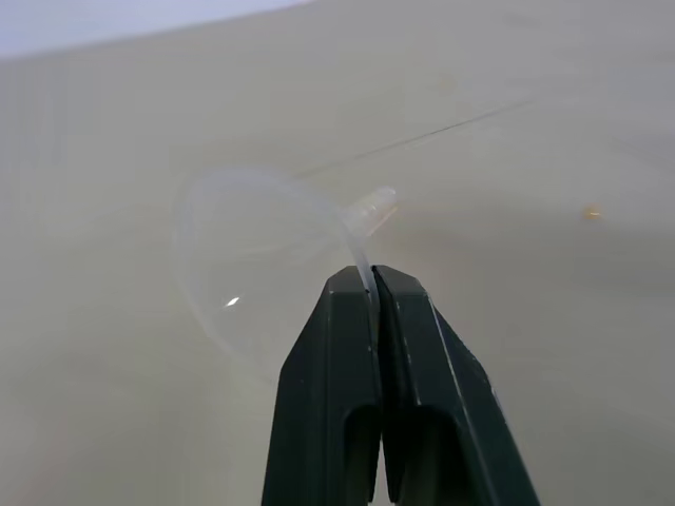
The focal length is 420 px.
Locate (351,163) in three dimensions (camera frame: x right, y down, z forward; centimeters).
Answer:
(0.9, -5.6, 25.7)

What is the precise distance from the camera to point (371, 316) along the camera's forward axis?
70mm

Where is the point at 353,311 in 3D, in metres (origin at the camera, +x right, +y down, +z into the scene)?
(0.003, 0.010, 0.070)

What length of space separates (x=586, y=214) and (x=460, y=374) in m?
0.195

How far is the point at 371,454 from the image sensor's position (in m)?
0.062

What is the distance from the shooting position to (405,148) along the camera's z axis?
0.270 m

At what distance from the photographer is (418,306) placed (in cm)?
7.3

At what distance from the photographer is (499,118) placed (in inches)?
11.39

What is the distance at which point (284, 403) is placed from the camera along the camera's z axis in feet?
0.201

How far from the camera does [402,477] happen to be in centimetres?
6.6

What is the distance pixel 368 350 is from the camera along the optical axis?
2.51 inches

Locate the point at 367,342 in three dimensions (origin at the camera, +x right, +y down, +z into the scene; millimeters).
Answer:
(5, 14, 65)

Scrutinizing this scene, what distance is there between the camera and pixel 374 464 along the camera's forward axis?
63 millimetres
